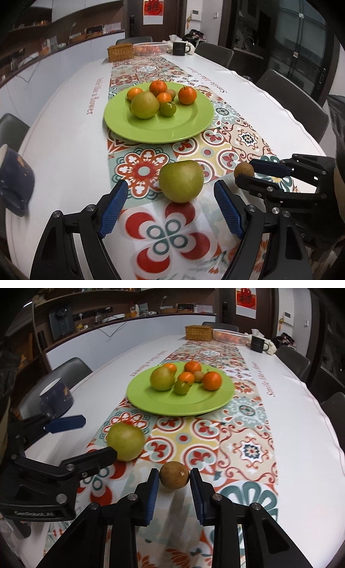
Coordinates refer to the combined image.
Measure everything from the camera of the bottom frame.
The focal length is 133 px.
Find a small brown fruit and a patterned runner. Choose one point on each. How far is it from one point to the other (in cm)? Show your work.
Small brown fruit: pixel (174, 474), depth ≈ 11.1 cm
Patterned runner: pixel (248, 443), depth ≈ 17.1 cm
Difference in the image plane ≈ 10.8 cm
Depth difference = 17.1 − 11.1 = 6.0 cm
Total distance = √(difference in the image plane² + depth difference²) = √(10.8² + 6.0²) = 12.4 cm
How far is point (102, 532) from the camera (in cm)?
5.0
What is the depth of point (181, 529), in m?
0.111
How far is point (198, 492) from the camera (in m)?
0.082
